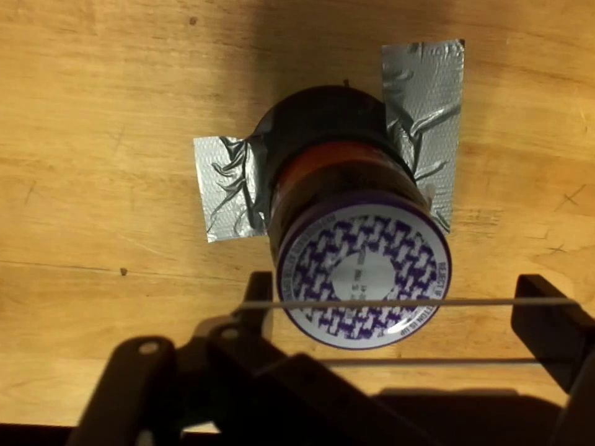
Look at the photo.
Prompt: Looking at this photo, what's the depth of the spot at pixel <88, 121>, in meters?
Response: Around 0.274 meters.

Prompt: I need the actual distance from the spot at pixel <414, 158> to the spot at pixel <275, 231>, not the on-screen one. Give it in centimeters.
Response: Around 13.6 centimeters.

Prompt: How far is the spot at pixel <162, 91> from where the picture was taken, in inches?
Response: Around 10.6 inches.

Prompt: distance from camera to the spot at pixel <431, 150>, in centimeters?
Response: Around 28.7 centimeters.

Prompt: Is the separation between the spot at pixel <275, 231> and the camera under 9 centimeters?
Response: No.

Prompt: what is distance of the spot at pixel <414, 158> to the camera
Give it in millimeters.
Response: Around 288 millimeters.

